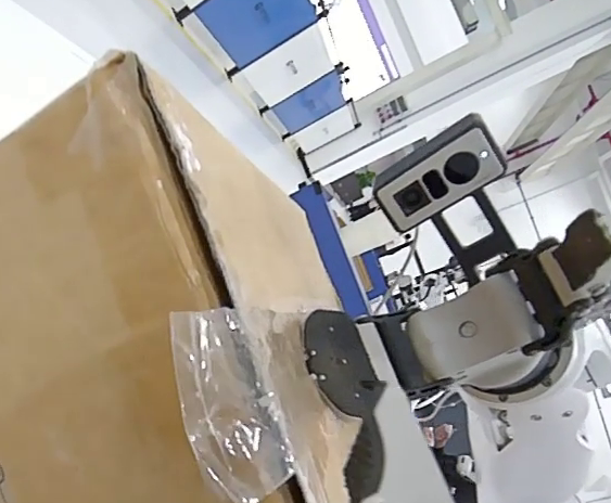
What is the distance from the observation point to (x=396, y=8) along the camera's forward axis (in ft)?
22.316

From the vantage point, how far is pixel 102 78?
0.524ft

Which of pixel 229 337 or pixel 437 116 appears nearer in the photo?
pixel 229 337

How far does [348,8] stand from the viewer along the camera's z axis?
22.627ft

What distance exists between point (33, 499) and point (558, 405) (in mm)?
352

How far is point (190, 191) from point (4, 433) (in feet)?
0.353

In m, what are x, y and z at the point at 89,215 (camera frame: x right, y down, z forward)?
(-0.066, -0.013, 0.160)

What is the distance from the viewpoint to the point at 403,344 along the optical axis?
0.299 m

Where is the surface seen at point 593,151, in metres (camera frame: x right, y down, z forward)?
(3.698, -1.239, 8.303)

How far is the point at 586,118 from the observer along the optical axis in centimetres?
752.8

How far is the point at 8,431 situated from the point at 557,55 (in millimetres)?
6942

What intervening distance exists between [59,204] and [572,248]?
0.207 metres

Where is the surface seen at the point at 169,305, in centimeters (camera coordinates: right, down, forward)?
(-4.0, 1.5, 15.7)

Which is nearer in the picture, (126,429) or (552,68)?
(126,429)

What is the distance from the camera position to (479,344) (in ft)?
0.956

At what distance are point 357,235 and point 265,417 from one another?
127.0 centimetres

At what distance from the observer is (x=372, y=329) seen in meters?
0.299

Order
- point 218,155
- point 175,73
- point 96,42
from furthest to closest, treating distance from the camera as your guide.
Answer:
point 175,73 > point 96,42 > point 218,155

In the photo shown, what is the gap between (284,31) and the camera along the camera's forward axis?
572.0 centimetres

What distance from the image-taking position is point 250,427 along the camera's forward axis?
15.6cm

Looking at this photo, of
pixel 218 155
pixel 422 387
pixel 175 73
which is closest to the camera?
pixel 218 155

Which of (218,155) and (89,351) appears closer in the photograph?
(89,351)

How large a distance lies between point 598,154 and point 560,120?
662 millimetres
